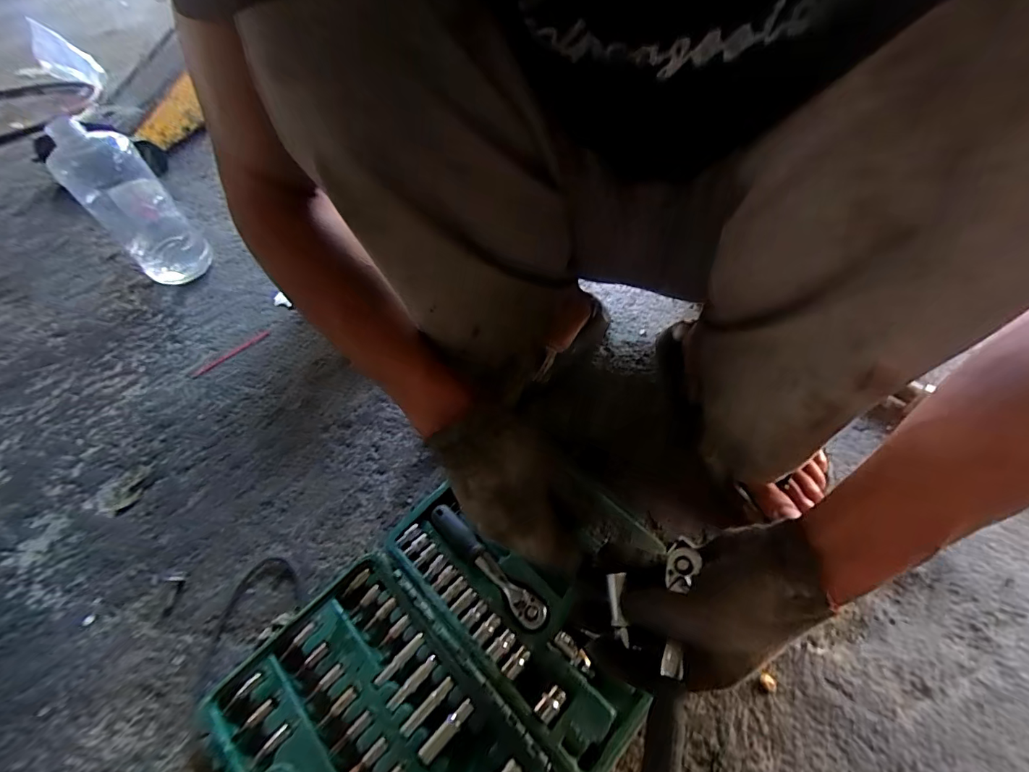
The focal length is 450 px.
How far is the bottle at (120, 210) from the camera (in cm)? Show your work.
Opposite edges: (54, 121), (202, 276)
Real size ≈ 32.7 cm
Size in pixels = √((202 − 54)² + (276 − 121)²) = 214 px
Depth = focal length × real size / size in pixels = 450 × 32.7 / 214 = 68.8 cm
